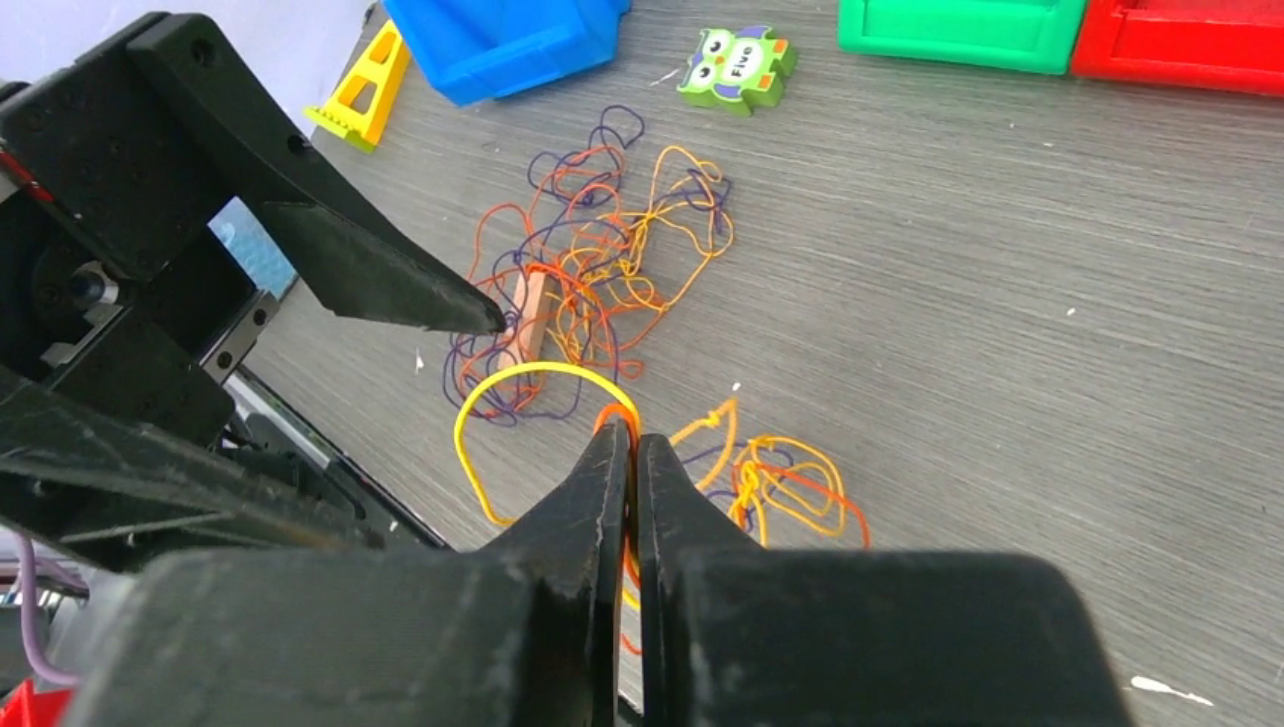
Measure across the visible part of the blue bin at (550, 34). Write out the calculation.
Physical size ≈ 16.1 cm
Edge pixels: (412, 53), (615, 53)
Size in the image = 615 - 412 = 203 px
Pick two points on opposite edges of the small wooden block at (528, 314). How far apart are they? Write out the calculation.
Physical size ≈ 6.7 cm
Edge pixels: (517, 363), (539, 272)
Size in the image = √((539 - 517)² + (363 - 272)²) = 94 px
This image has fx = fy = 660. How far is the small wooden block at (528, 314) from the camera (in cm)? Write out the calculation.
Distance = focal length × physical size / size in the image = 660 × 6.7 / 94 = 47.0 cm
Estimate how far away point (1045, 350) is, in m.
0.314
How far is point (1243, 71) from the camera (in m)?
0.273
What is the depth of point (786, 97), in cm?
42.0
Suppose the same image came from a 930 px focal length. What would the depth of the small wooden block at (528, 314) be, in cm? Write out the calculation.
Distance = focal length × physical size / size in the image = 930 × 6.7 / 94 = 66.3 cm
